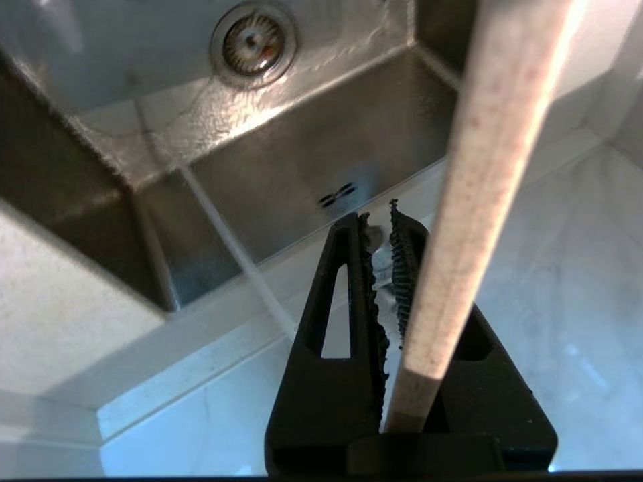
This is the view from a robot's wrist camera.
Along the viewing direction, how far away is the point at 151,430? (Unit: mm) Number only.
544
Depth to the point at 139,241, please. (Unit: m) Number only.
0.546
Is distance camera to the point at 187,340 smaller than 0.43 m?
no
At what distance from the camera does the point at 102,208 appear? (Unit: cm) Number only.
48.6
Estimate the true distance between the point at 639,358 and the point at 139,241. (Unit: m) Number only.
0.625
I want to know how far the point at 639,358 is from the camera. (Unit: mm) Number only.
497
